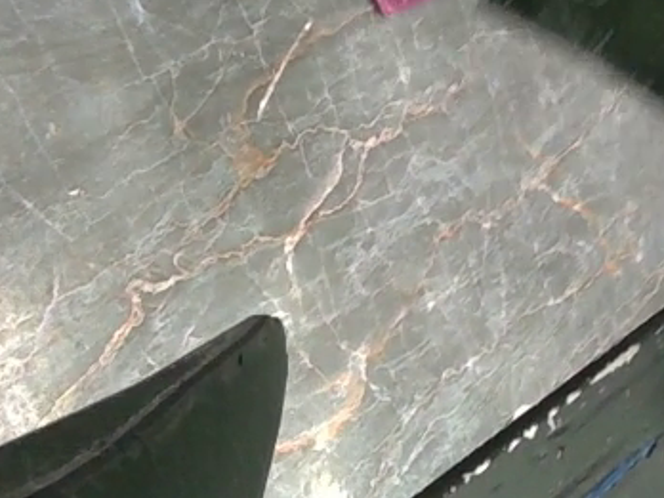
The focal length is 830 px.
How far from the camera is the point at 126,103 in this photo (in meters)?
0.212

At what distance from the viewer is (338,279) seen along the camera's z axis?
26.5cm

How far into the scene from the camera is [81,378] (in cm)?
21.5

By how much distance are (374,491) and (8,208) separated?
15.5 cm

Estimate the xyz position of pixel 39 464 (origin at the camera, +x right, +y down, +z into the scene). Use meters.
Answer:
(-0.029, 0.022, 0.091)

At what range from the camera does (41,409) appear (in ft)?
0.689

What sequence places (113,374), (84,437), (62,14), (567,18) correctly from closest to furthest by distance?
(84,437), (567,18), (62,14), (113,374)

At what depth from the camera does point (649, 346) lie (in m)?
0.414

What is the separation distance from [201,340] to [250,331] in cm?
10.0

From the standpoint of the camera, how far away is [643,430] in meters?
0.420

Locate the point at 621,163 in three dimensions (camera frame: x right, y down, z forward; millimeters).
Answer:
(135, -41, 371)

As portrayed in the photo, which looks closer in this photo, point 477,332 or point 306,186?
point 306,186

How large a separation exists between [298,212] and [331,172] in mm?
17

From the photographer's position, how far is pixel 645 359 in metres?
0.413

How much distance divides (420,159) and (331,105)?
4.3cm

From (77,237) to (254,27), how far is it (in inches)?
2.85

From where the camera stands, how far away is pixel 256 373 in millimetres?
137

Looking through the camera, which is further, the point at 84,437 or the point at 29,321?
the point at 29,321

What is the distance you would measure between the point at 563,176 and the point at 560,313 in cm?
6.1

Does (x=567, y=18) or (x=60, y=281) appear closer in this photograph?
(x=567, y=18)

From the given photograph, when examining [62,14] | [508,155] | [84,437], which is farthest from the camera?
[508,155]

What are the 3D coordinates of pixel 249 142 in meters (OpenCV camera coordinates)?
(-0.022, -0.030, 0.236)

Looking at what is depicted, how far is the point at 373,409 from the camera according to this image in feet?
0.931
